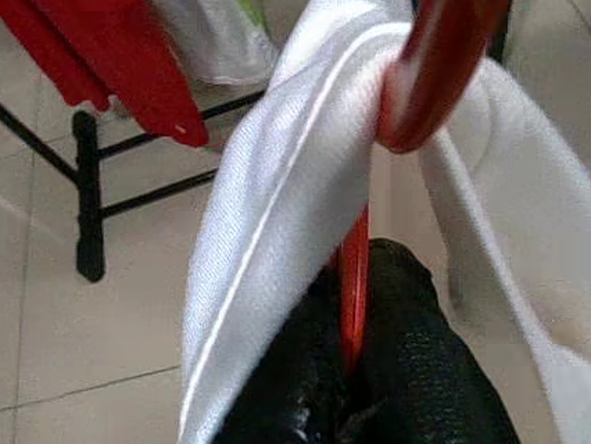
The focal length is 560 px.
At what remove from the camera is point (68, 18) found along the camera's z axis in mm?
672

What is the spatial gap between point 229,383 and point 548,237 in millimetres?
69

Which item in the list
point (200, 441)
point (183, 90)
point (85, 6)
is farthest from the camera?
point (183, 90)

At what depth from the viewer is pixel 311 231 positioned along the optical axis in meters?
0.066

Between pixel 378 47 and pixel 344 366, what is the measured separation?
39 millimetres

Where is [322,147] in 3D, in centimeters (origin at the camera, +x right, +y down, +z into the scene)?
(0.3, -0.9, 6.6)

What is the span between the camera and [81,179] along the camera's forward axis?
101.7 centimetres

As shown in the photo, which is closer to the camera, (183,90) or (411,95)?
(411,95)

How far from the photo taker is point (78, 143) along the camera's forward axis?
1.083m

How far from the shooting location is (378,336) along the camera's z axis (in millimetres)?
66

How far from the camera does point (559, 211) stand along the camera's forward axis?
10.2 cm

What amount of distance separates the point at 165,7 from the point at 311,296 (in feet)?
2.107

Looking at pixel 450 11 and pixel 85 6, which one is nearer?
pixel 450 11

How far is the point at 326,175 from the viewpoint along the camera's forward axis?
66 millimetres

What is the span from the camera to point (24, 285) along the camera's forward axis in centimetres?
99.8

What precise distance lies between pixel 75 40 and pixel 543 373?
75.7 cm

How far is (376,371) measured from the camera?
6.3 centimetres

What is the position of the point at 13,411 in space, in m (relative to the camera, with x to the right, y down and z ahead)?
(-0.457, 0.306, 0.901)

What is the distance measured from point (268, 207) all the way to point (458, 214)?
1.30 inches

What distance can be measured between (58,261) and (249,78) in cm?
50.7

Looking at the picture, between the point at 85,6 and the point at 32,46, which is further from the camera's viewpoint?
the point at 32,46

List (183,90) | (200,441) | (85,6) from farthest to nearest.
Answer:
(183,90) > (85,6) > (200,441)

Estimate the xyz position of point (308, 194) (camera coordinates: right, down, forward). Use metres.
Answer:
(0.002, -0.003, 0.066)
